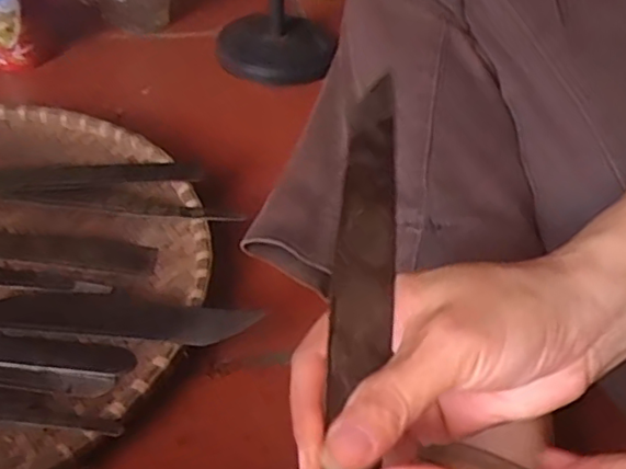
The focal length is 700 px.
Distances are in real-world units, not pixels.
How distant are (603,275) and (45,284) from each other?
0.342m

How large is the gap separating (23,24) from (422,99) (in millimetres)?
390

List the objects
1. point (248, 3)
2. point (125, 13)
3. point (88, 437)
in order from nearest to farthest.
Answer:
1. point (88, 437)
2. point (125, 13)
3. point (248, 3)

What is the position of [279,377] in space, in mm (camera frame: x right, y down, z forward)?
(-20, 85, 411)

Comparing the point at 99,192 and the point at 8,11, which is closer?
the point at 99,192

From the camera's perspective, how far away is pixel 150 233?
481mm

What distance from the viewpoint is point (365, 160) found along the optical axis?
0.849ft

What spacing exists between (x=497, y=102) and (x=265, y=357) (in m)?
0.201

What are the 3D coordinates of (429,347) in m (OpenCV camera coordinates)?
(0.038, 0.037, 0.226)

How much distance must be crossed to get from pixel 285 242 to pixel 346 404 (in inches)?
6.95

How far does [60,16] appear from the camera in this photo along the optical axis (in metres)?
0.706

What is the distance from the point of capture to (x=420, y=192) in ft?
1.205

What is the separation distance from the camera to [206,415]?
38.7cm

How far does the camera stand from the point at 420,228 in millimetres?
362

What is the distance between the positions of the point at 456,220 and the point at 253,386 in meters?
0.154

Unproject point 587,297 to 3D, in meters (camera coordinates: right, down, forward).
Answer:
(0.098, 0.023, 0.244)

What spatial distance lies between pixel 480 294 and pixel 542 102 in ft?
0.509

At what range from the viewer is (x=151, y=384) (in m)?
0.370

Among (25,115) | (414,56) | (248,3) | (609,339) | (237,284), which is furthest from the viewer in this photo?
(248,3)

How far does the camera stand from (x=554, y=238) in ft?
1.199

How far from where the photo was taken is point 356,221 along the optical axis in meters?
0.251

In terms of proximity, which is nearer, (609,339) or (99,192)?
(609,339)
